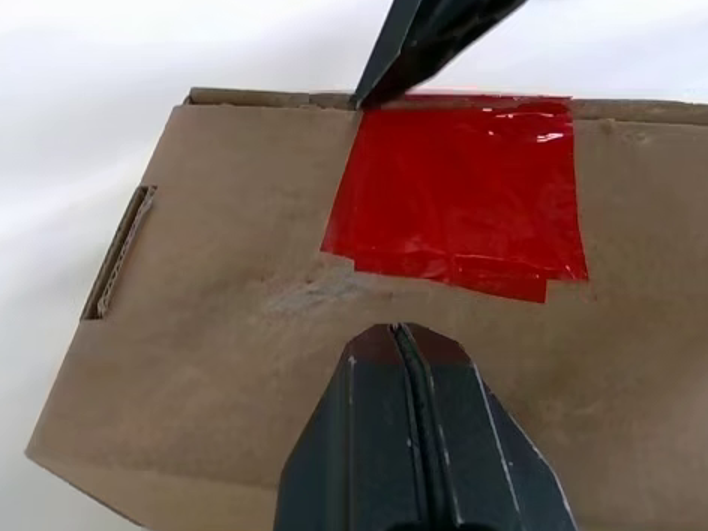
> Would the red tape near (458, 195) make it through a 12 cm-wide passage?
yes
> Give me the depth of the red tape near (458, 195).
12.4 cm
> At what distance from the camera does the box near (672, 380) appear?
9.6 cm
